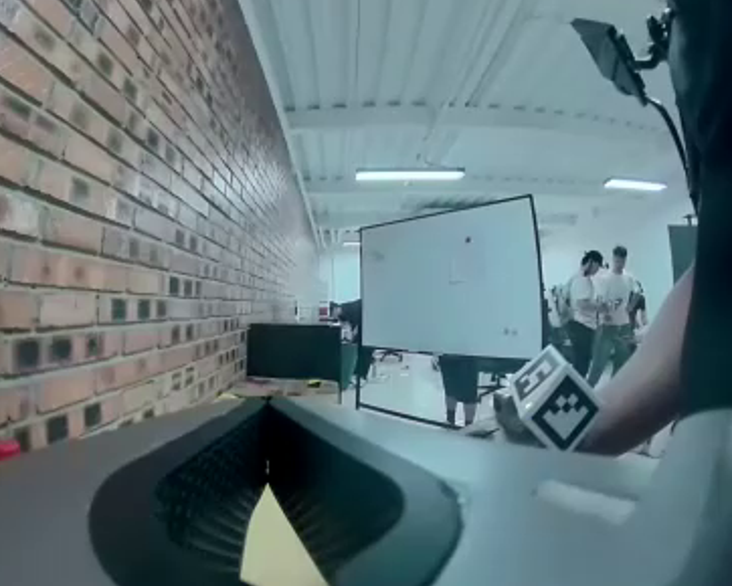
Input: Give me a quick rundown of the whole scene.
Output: It's an indoor workspace with a brick wall on the left, a large whiteboard in the middle and strip lights on the ceiling. A few people are standing in the background on the right, and someone's arm is close to the camera near a cube with printed markers. Dark gripper parts and a pale yellow pointed piece are at the bottom of the frame.
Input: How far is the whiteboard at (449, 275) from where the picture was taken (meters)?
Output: around 1.7 metres
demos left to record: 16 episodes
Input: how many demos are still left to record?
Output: There are 16 episodes left to record.
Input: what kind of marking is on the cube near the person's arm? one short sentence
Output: It has black and white square fiducial-style patterns on its faces.
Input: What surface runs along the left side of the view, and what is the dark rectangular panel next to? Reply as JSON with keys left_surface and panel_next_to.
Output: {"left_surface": "brick wall", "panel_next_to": "brick wall"}
